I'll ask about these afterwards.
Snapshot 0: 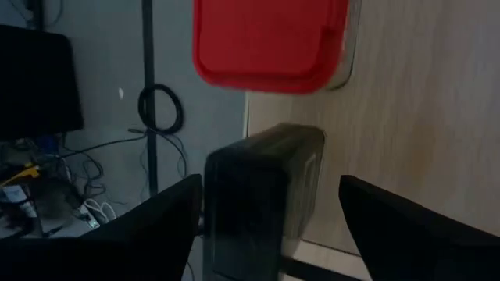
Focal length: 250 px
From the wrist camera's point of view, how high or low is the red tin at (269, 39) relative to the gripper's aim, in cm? Up by 5.8 cm.
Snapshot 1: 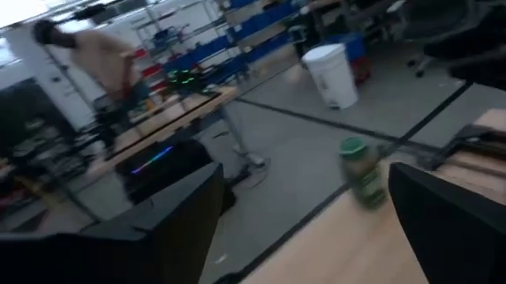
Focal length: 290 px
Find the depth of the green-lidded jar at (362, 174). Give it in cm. Around 38.7 cm.
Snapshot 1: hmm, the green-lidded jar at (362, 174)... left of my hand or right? Right.
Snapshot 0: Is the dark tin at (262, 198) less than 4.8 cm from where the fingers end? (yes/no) Yes.
